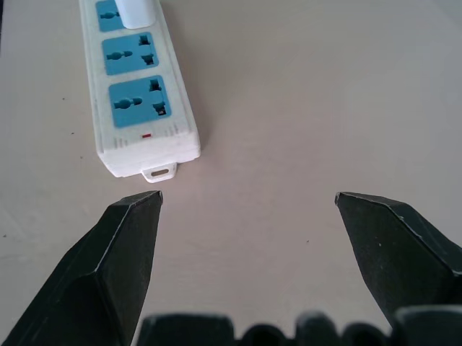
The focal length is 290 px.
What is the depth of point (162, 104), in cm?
17.2
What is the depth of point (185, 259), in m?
0.167
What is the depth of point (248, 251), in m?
0.170
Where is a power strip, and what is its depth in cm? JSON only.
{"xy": [145, 127], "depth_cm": 16.3}
